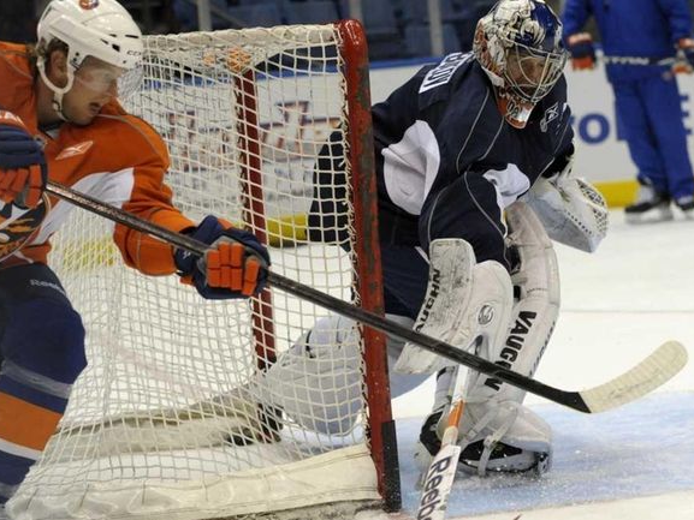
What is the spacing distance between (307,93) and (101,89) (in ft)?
5.95

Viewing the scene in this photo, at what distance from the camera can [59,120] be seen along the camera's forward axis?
181 inches

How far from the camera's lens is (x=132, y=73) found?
15.0 ft

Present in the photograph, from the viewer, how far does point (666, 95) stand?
12810 millimetres

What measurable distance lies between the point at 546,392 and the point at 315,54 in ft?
2.87

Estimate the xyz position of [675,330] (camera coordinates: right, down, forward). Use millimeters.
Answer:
(876, 189, 8121)

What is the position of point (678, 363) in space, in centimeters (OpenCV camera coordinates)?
(58, 18, 529)

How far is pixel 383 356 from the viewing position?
5007 millimetres

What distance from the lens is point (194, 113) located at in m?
5.90

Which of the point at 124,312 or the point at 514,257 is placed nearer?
the point at 514,257

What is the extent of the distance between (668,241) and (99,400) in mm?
6272

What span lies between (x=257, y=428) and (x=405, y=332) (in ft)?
3.71

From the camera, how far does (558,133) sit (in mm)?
5538

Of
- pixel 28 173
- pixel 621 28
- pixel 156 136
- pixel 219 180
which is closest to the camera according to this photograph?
pixel 28 173

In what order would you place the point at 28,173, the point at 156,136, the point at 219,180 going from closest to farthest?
the point at 28,173 < the point at 156,136 < the point at 219,180

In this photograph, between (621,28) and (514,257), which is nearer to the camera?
(514,257)

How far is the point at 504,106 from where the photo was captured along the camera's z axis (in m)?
5.23

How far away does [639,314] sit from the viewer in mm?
8668

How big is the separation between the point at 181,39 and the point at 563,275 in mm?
5418

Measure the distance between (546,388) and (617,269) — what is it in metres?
5.49

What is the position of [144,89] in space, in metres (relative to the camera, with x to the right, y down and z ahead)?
(-0.40, -0.34, 6.01)

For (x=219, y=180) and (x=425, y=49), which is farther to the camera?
(x=425, y=49)

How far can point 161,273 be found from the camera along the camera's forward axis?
468 cm
